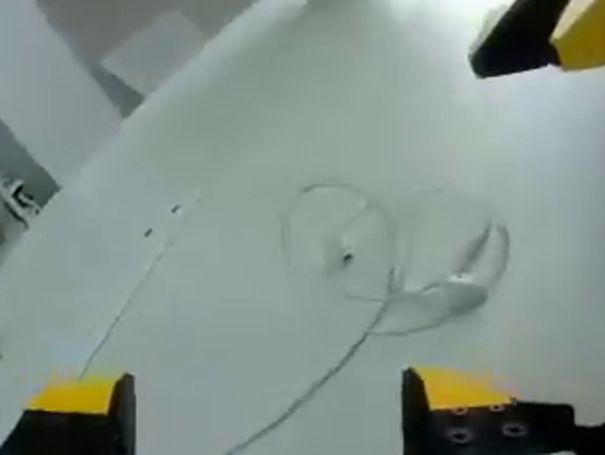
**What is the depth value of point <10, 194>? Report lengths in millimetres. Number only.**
1554

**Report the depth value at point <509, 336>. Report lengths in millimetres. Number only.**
131

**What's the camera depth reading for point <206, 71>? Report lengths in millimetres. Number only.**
714

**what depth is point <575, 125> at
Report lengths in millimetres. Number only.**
174

